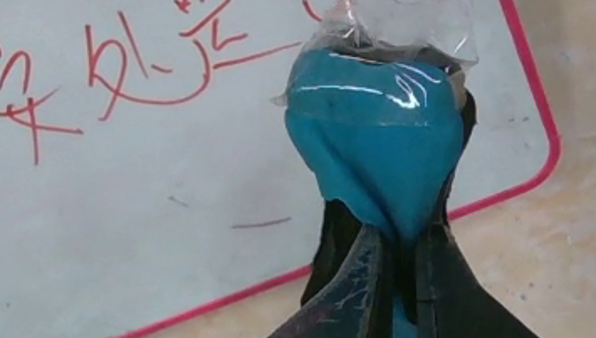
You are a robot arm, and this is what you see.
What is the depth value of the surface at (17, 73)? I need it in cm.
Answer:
Approximately 33.3 centimeters
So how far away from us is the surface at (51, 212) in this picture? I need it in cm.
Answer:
Approximately 37.4 centimeters
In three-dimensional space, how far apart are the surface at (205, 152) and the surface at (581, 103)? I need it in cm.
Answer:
Approximately 20.7 centimeters
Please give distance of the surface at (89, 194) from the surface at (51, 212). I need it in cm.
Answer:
Approximately 2.2 centimeters
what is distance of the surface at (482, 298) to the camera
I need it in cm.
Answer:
Approximately 9.9 centimeters
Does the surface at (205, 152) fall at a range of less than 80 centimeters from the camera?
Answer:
Yes
